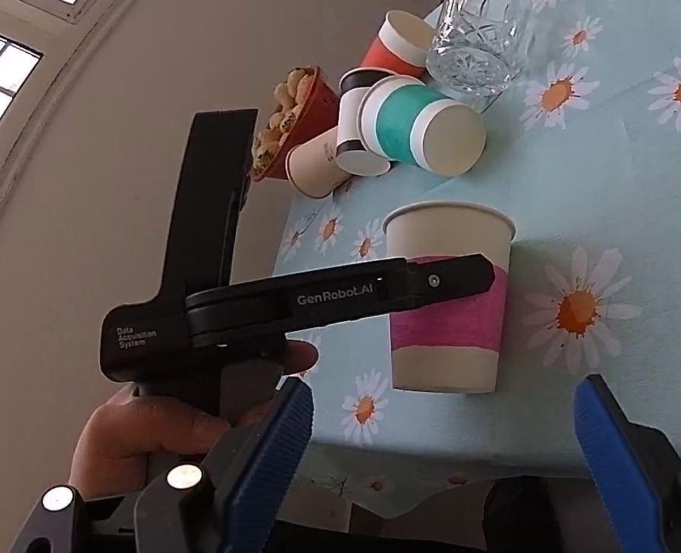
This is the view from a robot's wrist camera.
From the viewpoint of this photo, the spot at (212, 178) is 187 mm away.
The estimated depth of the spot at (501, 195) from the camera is 291 mm.
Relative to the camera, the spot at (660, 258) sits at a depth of 174 mm.
